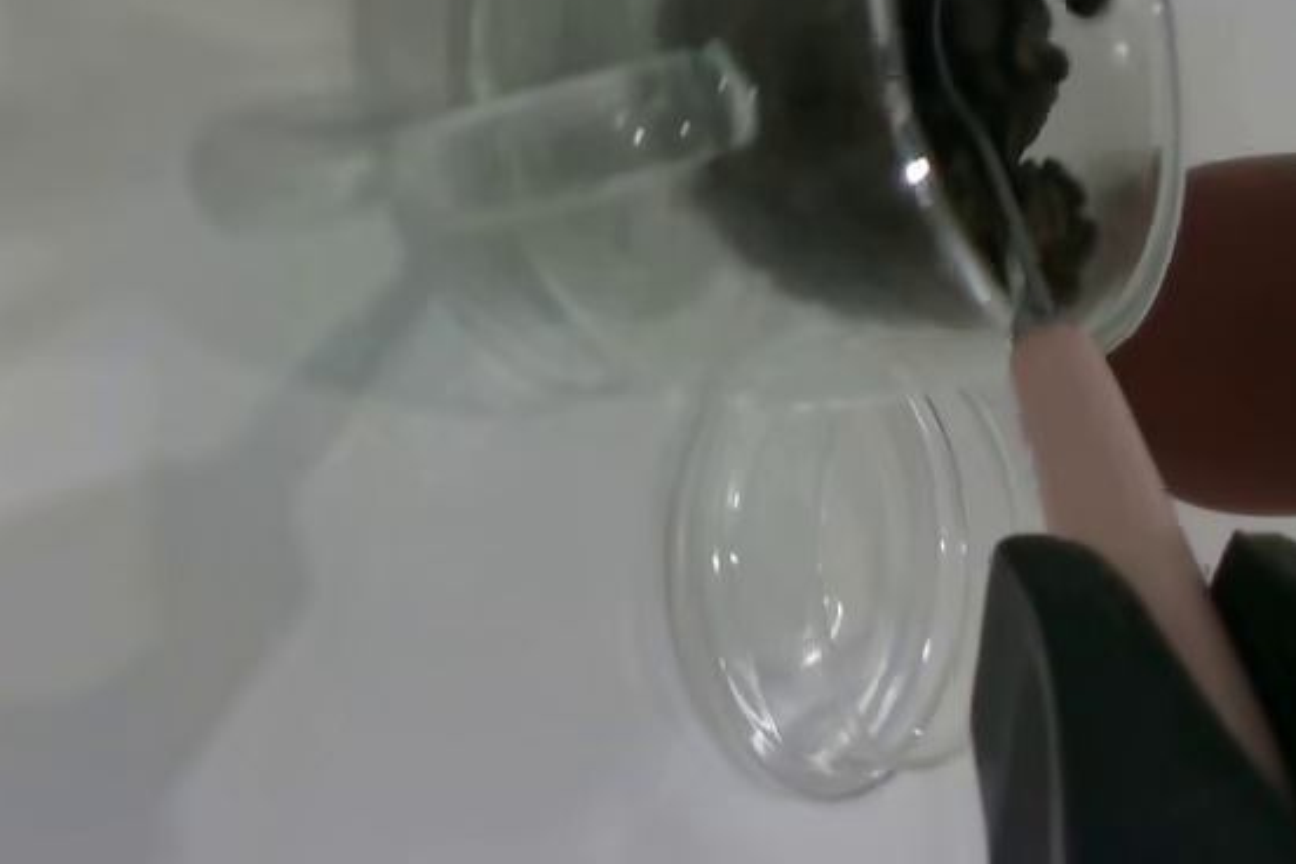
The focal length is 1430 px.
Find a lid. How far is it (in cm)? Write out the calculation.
Pixel: (837, 529)
Edges: (789, 789), (874, 402)
Apparent size = √((874 - 789)² + (789 - 402)²) = 396 px
Actual size ≈ 7.7 cm
Depth = focal length · actual size / apparent size = 1430 · 7.7 / 396 = 27.8 cm
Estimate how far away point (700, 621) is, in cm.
25.2
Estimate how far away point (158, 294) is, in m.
0.182
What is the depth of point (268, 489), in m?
0.192
